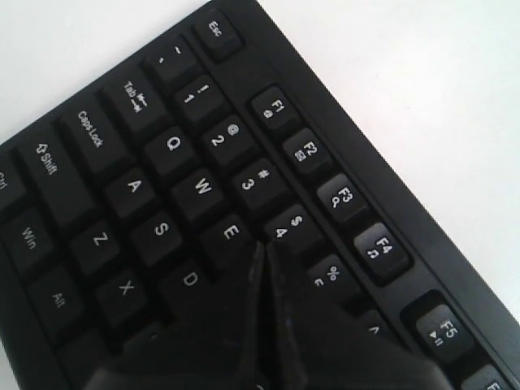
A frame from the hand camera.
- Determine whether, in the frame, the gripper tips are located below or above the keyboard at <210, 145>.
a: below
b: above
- a: below
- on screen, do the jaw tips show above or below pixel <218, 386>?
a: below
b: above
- b: above
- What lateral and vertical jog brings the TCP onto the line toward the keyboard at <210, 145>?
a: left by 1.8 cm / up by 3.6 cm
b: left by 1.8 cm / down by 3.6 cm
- a: left by 1.8 cm / up by 3.6 cm
